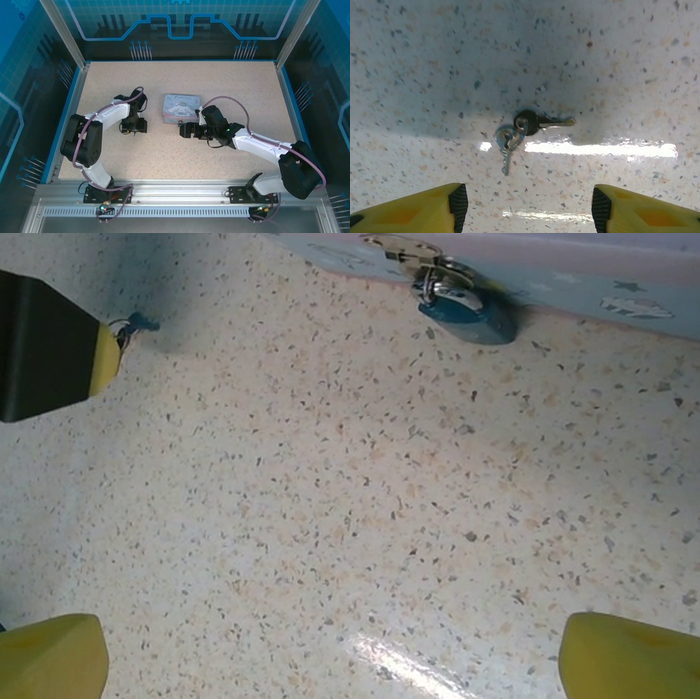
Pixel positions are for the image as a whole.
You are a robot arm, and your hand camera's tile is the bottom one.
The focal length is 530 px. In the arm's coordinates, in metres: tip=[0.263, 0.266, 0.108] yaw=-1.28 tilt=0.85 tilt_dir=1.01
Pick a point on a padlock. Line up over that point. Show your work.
Padlock: at (468, 309)
Where the gripper would land: (510, 583)
Gap right in the picture ≈ 0.003 m
Gap up in the picture ≈ 0.081 m
Picture right, in the arm's axes = (cos(yaw), sin(yaw)) = (cos(-1.28), sin(-1.28)) = (0.287, -0.958)
Picture up, in the arm's axes = (-sin(yaw), cos(yaw)) = (0.958, 0.287)
Move = gap right * picture right + gap up * picture up = 0.003 * (0.287, -0.958) + 0.081 * (0.958, 0.287) = (0.078, 0.020) m
Target = tip + move = (0.263, 0.266) + (0.078, 0.020) = (0.341, 0.286) m
Distance to move = sqrt(0.078^2 + 0.020^2) = 0.081 m
Lined up before the move (within 0.02 m)? 0.081 >= 0.02, so no
